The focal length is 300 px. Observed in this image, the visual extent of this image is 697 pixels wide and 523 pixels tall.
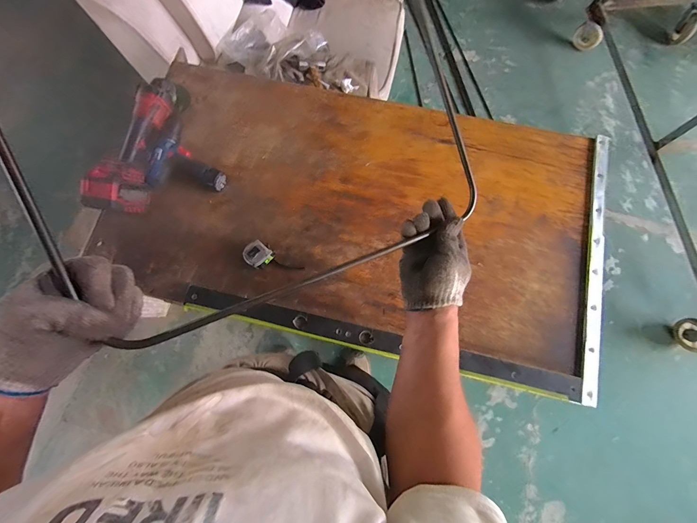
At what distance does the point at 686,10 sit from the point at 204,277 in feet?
9.277

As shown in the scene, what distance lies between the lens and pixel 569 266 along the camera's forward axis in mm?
708

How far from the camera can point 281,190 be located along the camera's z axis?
0.762m

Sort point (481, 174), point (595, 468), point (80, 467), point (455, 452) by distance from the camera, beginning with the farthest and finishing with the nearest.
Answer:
point (595, 468) → point (481, 174) → point (455, 452) → point (80, 467)

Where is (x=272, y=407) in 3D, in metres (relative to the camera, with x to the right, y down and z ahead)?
(-0.081, 0.154, 0.320)

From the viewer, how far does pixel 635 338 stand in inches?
57.84

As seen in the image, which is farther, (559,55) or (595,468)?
(559,55)

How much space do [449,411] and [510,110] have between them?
1871mm

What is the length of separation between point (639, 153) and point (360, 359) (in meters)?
1.847

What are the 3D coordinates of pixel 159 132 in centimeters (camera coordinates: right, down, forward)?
(-46.6, -31.9, 75.1)

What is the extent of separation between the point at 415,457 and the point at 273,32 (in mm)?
1391

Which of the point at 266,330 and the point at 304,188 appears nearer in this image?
the point at 304,188

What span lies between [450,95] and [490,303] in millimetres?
1485

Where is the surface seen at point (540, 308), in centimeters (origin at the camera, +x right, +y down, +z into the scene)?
(43.2, 10.6, 68.7)

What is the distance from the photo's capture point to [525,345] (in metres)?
0.668

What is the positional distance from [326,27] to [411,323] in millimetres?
1595

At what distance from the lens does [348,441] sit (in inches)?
13.80

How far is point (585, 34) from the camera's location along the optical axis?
173.2cm

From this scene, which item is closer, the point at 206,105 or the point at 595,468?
the point at 206,105

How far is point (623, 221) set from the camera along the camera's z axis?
1581 mm

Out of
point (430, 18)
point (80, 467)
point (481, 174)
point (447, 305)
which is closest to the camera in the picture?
point (80, 467)

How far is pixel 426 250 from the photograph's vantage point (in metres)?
0.441

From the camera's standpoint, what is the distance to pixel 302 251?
72.3 cm
